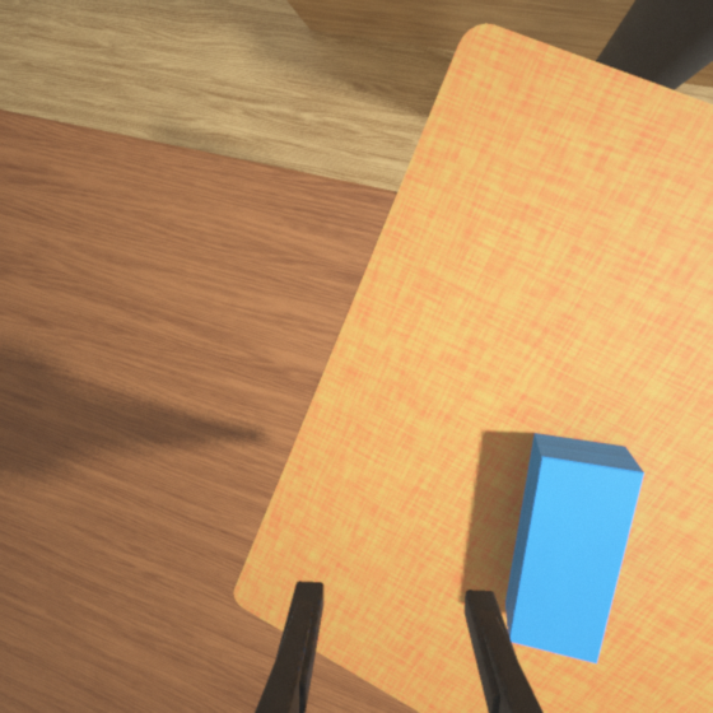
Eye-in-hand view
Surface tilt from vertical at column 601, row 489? 90 deg
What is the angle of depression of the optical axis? 69 deg
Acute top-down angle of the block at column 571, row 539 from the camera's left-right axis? 87 deg
